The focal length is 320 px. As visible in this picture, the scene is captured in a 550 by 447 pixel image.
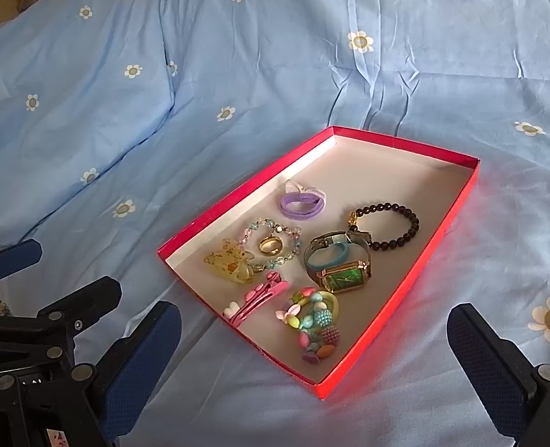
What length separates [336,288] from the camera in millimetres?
245

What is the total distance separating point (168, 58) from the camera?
79.3cm

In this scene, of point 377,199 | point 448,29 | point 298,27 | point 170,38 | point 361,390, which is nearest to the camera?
point 361,390

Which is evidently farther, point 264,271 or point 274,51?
point 274,51

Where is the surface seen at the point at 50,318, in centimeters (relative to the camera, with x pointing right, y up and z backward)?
(-10.0, -4.2, -11.0)

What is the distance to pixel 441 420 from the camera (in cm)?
13.7

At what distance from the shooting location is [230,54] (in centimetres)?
67.0

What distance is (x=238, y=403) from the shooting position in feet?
0.631

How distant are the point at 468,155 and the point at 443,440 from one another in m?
0.308

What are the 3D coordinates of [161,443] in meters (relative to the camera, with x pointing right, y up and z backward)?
(-0.084, -0.153, -0.176)

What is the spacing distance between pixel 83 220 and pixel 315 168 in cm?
43.7

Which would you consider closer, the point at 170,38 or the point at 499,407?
the point at 499,407

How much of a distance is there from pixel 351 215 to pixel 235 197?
130mm

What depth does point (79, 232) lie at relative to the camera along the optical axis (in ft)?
1.629

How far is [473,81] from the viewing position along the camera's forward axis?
41.0cm

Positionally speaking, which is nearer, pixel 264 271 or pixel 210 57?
pixel 264 271

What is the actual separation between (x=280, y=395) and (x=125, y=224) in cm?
37.8

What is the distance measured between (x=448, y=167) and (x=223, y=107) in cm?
52.6

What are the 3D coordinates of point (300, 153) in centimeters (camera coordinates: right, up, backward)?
(3.2, 8.9, -40.2)

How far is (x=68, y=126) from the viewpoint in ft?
2.104

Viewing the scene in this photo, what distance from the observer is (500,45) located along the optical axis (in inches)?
14.62

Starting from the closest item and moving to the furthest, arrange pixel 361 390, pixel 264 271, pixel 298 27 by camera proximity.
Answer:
pixel 361 390
pixel 264 271
pixel 298 27

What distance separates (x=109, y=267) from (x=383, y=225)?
0.352 meters
